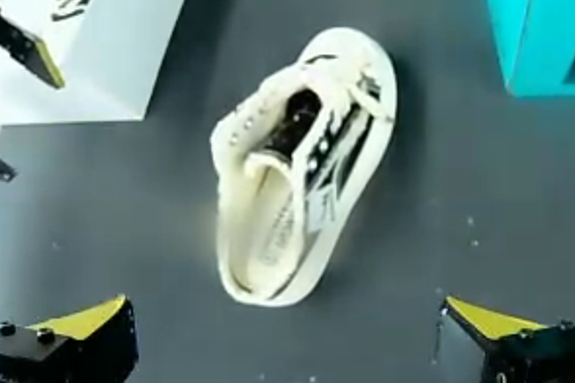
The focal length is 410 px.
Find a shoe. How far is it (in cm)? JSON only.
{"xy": [298, 149], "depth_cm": 28.3}
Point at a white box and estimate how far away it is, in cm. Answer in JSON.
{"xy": [106, 49], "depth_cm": 41.6}
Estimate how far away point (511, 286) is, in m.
0.290
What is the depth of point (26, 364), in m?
0.060
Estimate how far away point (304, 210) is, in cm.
29.2
